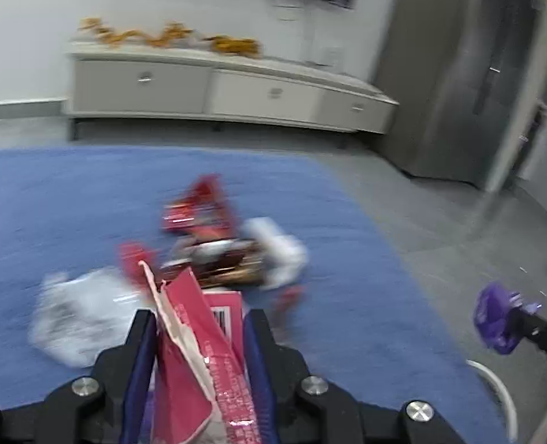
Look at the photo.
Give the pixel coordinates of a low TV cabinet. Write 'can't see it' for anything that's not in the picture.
<223, 92>
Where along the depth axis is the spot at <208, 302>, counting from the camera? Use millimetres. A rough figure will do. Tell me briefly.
The camera is 120 mm from the spot at <208, 302>.
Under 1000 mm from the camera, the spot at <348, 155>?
no
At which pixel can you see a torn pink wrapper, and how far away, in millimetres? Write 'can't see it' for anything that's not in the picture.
<206, 386>, 93 mm
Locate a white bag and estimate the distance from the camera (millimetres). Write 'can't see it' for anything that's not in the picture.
<79, 317>, 224 mm
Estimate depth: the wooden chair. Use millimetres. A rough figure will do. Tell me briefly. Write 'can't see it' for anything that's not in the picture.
can't see it
